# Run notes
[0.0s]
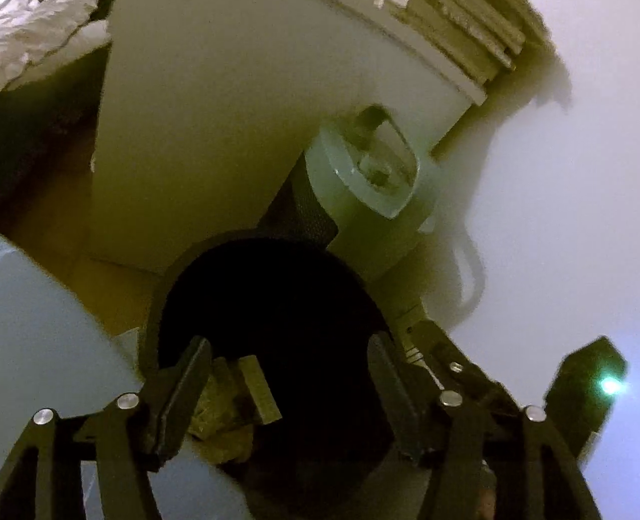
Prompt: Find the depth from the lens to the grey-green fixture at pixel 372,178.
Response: Roughly 34.0 centimeters

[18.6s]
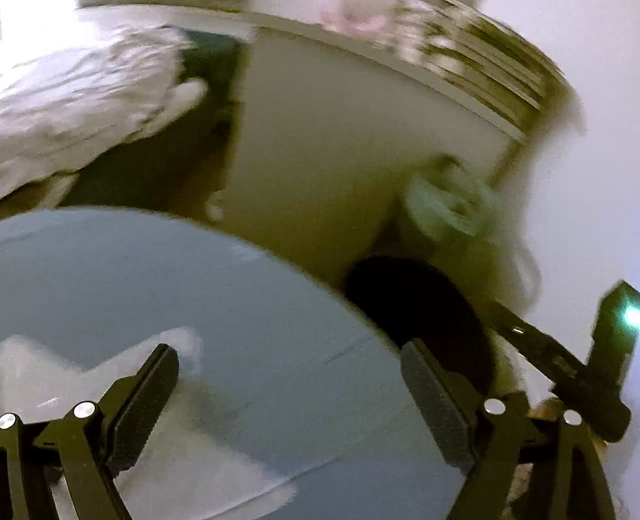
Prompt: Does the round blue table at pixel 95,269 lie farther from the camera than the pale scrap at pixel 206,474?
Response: Yep

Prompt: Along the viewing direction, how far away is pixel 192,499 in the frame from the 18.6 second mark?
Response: Roughly 12.4 centimeters

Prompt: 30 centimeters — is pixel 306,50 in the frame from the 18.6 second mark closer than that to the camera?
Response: Nope

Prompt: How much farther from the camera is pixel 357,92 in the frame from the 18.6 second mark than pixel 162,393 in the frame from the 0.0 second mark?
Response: 42.3 centimeters

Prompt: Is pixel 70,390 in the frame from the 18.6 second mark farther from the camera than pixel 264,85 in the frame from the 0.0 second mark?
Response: Nope

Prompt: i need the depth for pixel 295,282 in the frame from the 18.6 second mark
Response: Roughly 27.2 centimeters

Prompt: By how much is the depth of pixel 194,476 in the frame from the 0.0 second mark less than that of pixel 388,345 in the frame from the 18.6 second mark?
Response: 14.4 centimeters

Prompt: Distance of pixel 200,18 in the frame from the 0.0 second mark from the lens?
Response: Roughly 29.3 centimeters

